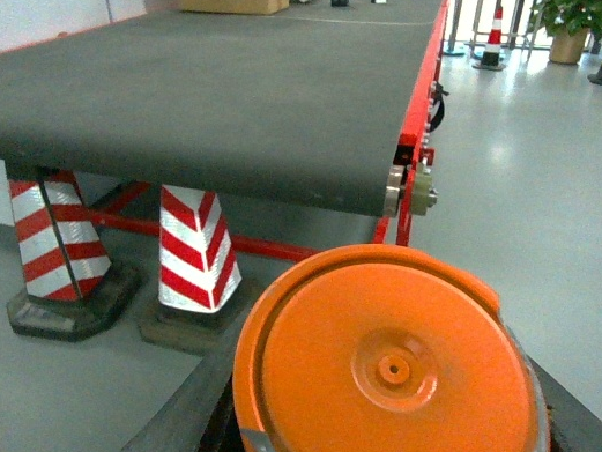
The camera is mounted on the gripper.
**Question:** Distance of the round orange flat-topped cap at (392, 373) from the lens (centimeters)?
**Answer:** 7 cm

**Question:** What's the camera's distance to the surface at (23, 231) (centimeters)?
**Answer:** 136 cm

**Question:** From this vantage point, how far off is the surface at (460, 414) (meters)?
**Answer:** 0.06 m

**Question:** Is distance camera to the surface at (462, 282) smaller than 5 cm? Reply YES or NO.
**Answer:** NO

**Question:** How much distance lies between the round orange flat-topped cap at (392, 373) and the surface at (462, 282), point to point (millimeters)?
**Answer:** 18 mm

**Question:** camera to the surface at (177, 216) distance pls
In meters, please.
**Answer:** 1.29 m

